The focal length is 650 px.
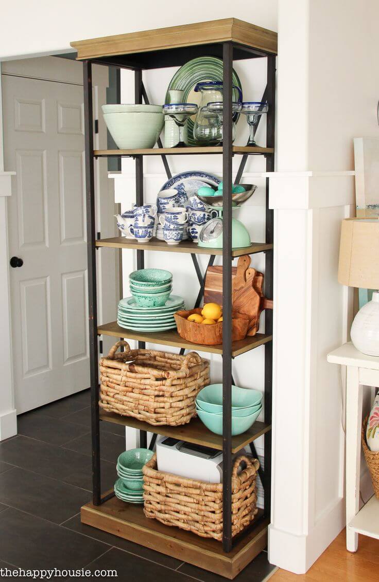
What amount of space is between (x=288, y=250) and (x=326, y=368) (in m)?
0.50

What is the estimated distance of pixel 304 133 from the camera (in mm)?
2244

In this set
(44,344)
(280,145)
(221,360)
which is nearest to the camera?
(280,145)

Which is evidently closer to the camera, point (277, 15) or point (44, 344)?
point (277, 15)

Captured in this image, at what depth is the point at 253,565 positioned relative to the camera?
250 cm

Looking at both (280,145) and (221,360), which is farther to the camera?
(221,360)

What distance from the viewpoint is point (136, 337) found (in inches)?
101

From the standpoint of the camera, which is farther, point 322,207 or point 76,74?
point 76,74

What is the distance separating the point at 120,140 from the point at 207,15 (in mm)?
615

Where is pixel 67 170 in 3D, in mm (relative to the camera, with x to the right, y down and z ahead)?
(-779, -769, 4160)

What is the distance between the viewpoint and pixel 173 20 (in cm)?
268

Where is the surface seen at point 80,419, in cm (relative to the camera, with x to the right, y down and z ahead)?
(-66, 78, 396)

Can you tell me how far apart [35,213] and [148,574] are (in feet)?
7.65

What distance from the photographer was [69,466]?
131 inches

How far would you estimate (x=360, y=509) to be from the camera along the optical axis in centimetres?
263

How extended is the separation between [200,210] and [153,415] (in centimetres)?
82

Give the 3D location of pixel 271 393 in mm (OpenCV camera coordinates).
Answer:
(334, 419, 2676)

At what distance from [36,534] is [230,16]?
2233 mm

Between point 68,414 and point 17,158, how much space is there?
62.3 inches

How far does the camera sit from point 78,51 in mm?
2531

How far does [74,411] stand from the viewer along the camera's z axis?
4082 mm

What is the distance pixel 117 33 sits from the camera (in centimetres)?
282

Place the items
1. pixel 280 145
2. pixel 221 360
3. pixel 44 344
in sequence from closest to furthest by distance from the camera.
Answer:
pixel 280 145, pixel 221 360, pixel 44 344
